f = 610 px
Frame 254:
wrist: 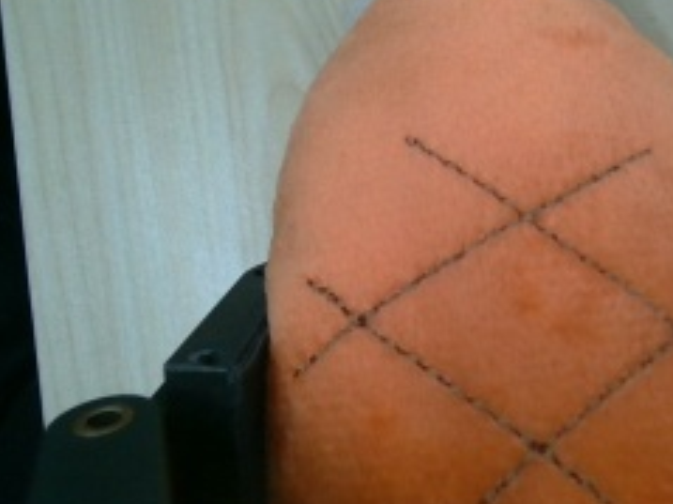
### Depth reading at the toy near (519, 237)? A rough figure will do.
~63 millimetres

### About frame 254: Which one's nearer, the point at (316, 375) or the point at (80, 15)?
the point at (316, 375)

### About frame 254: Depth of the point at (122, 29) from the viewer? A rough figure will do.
~177 millimetres

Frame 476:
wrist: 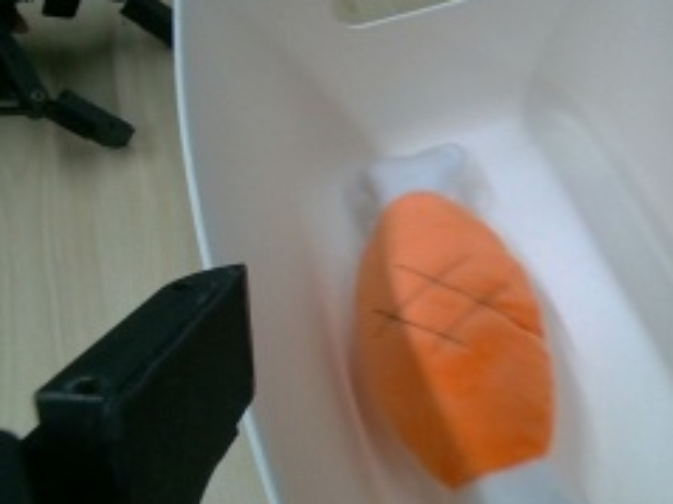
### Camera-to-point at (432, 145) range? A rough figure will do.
~335 millimetres

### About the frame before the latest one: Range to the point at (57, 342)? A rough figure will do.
~150 millimetres

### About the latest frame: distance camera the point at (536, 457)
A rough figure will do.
~216 millimetres

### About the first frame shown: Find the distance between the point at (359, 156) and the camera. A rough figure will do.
~70 millimetres

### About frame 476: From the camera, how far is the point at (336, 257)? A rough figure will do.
~309 millimetres

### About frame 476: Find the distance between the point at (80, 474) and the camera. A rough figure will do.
~66 millimetres

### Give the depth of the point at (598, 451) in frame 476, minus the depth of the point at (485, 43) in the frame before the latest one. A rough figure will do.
174 millimetres

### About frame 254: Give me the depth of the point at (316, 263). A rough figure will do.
~69 millimetres

